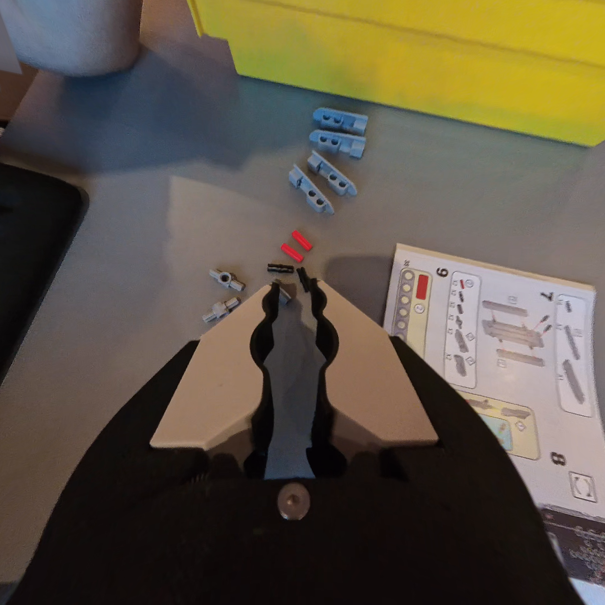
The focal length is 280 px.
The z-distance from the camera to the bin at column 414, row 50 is 16.7 centimetres.
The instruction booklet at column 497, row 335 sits 16.8 centimetres from the camera.
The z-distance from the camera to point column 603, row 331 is 17.3 centimetres.
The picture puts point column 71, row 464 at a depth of 14.8 centimetres.
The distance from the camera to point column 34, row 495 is 14.4 centimetres.
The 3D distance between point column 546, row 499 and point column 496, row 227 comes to 15.5 centimetres.
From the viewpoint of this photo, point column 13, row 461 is 14.8 centimetres away.
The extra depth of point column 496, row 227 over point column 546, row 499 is 5.4 centimetres.
